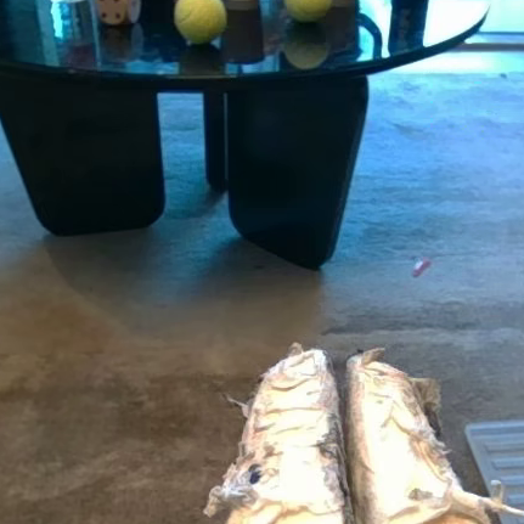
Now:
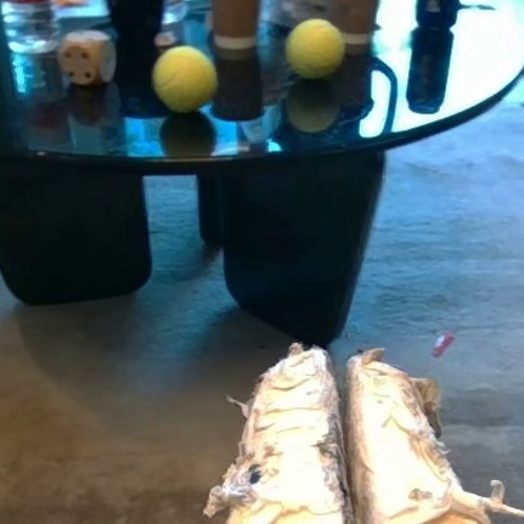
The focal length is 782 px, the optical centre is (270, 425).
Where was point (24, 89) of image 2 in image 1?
[61, 34]
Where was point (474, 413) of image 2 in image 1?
[446, 320]
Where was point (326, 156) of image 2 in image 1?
[319, 77]
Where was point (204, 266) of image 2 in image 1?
[211, 206]
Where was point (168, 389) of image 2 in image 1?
[181, 300]
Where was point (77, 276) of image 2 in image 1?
[99, 208]
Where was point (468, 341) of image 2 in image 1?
[443, 265]
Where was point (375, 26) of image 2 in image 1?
out of view
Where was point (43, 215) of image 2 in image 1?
[71, 151]
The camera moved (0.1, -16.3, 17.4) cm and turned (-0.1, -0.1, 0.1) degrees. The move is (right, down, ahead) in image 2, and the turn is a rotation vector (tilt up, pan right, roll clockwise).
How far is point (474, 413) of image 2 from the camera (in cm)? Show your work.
Match in image 1: (446, 320)
Lens distortion: small
Without the rotation = (446, 320) rotated by (0.1, 0.1, -0.1) degrees = (447, 318)
Shift in y = 318 - 413 = -95 px
Pixels from centre = 318 - 425 = -107 px
Depth = (focal length * move down - pixels from centre * move ahead) / shift = (782 * (-16.3) - (-107) * 17.4) / (-95) = (-12746.6 - (-1861.8)) / (-95) = -10884.8 / (-95) = 114.6 cm
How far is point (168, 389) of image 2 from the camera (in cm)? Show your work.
Match in image 1: (181, 300)
Lens distortion: small
Without the rotation = (181, 300) rotated by (0.1, 0.1, -0.1) degrees = (182, 299)
Shift in y = 299 - 389 = -90 px
Pixels from centre = 299 - 425 = -126 px
Depth = (focal length * move down - pixels from centre * move ahead) / shift = (782 * (-16.3) - (-126) * 17.4) / (-90) = (-12746.6 - (-2192.4)) / (-90) = -10554.2 / (-90) = 117.3 cm
